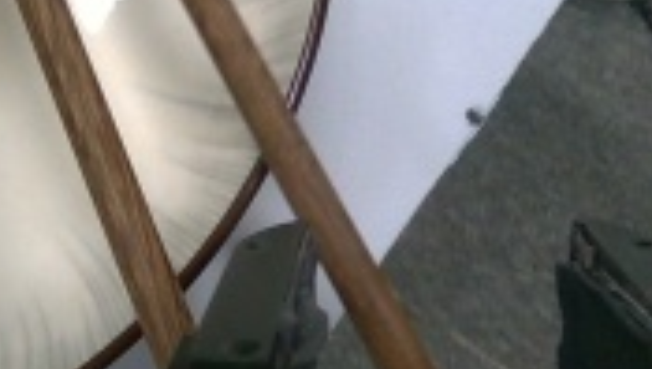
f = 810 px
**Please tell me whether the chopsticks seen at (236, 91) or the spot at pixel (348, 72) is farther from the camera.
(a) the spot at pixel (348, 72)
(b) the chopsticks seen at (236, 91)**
(a) the spot at pixel (348, 72)

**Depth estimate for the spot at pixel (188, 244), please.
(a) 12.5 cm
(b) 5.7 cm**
(a) 12.5 cm

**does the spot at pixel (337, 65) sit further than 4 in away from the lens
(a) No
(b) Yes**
(b) Yes

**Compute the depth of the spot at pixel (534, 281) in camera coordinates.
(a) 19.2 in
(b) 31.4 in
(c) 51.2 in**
(b) 31.4 in

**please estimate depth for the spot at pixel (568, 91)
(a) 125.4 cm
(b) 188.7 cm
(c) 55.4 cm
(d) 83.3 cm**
(d) 83.3 cm

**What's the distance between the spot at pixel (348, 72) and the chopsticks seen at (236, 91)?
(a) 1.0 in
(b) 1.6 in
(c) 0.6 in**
(b) 1.6 in

